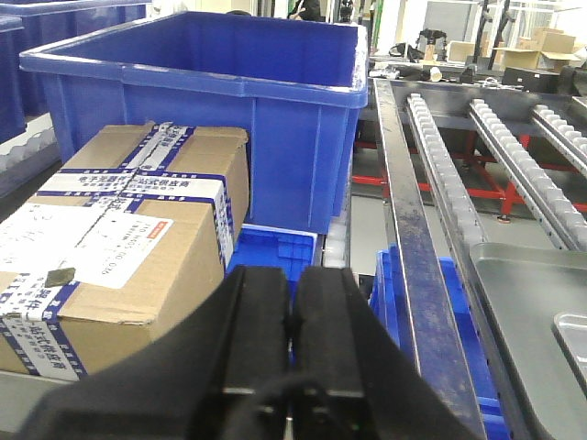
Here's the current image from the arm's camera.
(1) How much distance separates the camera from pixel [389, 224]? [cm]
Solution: About 54.0 cm
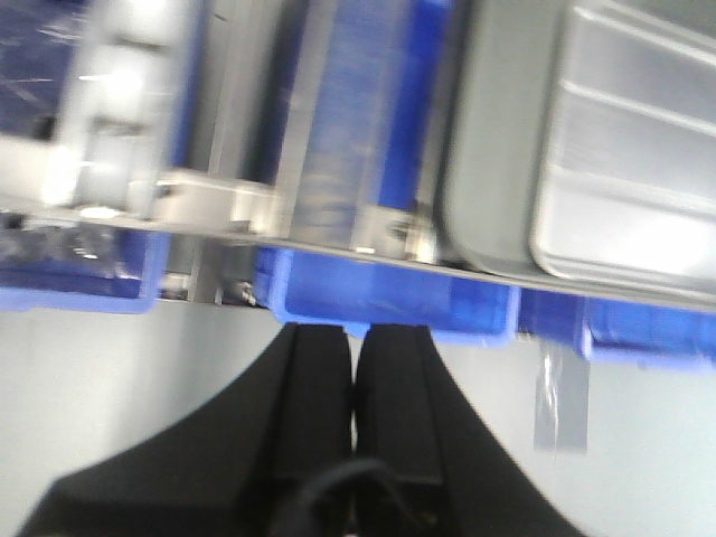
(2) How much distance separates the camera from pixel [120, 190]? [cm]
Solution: About 23.6 cm
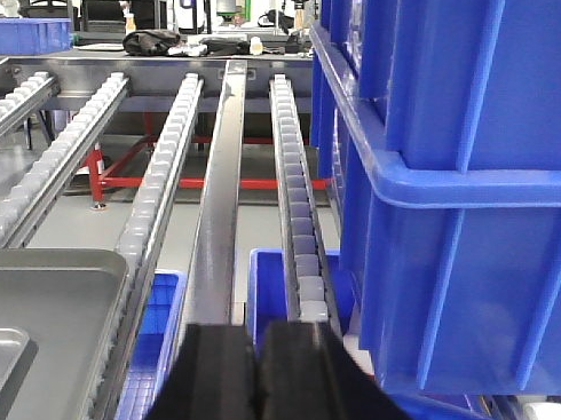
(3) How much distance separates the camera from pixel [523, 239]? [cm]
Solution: About 32.9 cm
